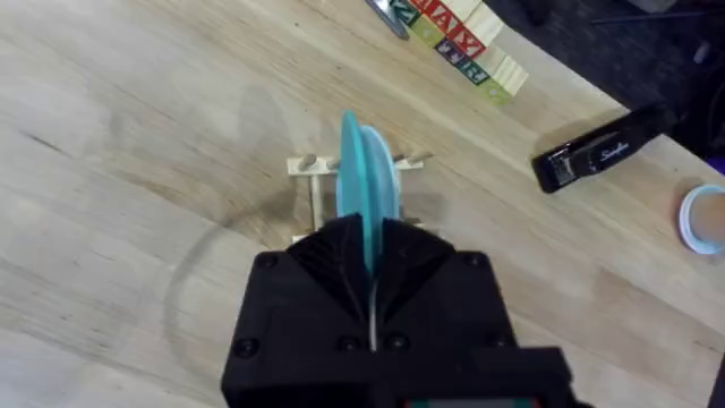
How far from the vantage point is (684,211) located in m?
0.48

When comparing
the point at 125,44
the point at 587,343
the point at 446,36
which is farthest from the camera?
the point at 587,343

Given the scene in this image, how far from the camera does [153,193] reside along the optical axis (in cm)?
34.1

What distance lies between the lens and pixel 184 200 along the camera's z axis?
1.138 ft

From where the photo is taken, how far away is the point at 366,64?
15.61 inches

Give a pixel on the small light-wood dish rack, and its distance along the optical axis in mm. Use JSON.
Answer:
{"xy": [312, 169], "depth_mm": 359}

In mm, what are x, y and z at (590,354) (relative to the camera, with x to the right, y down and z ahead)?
(243, 170, 451)

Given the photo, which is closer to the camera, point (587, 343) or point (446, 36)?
point (446, 36)

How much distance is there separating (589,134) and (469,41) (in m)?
0.18

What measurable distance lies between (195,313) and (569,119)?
1.392ft

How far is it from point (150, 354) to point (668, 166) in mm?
582

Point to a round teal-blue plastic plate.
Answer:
(368, 187)

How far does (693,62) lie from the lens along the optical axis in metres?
1.68

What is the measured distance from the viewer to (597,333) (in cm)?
45.4

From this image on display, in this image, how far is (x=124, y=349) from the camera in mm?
330

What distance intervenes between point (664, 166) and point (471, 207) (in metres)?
0.26

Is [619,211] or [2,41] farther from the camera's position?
[619,211]

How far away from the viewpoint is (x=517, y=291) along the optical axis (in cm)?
42.9

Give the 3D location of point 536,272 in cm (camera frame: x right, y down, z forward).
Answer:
(17.7, 7.8, 43.7)
